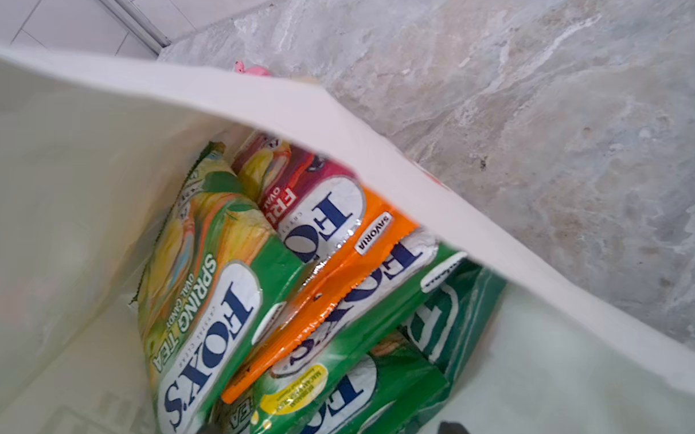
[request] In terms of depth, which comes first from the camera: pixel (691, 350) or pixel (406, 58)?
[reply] pixel (691, 350)
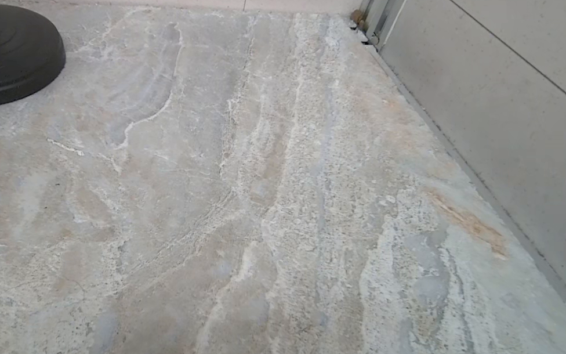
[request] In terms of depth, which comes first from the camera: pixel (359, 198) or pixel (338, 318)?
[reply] pixel (338, 318)
